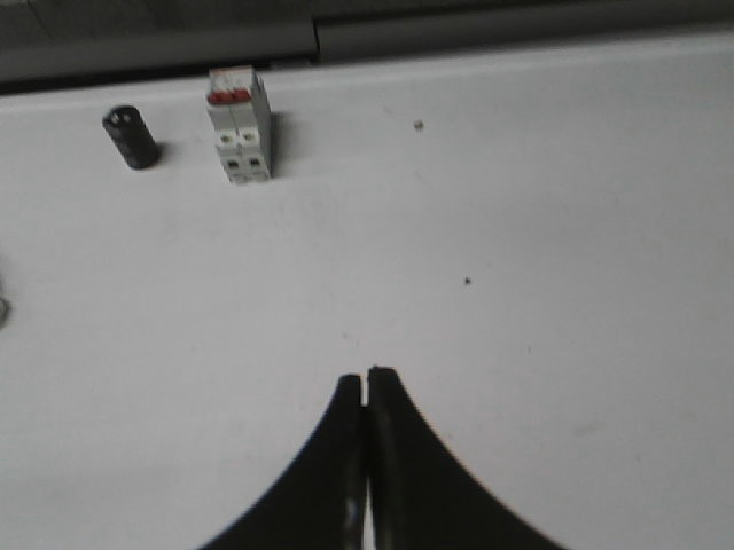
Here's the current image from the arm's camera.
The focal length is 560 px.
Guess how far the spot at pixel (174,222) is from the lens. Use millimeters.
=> 460
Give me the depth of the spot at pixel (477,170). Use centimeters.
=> 46.9
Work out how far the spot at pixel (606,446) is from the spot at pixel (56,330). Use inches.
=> 14.9
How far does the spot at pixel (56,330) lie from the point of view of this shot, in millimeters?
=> 411
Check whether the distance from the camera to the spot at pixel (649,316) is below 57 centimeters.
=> yes
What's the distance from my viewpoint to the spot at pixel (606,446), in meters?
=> 0.340
